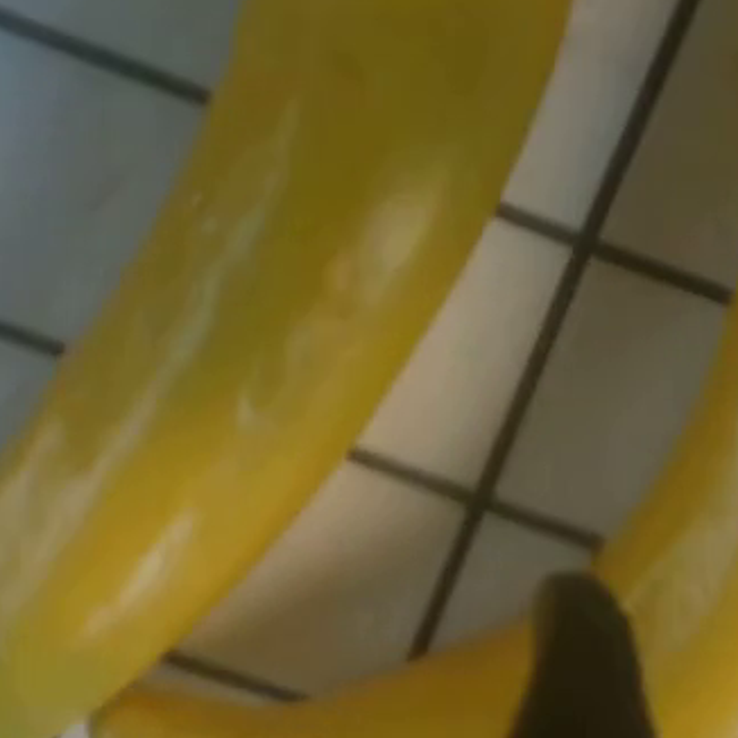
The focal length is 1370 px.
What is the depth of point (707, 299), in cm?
19.9
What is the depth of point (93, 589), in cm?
16.4
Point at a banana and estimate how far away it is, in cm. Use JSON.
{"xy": [401, 23], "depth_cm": 14.7}
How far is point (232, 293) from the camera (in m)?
0.155
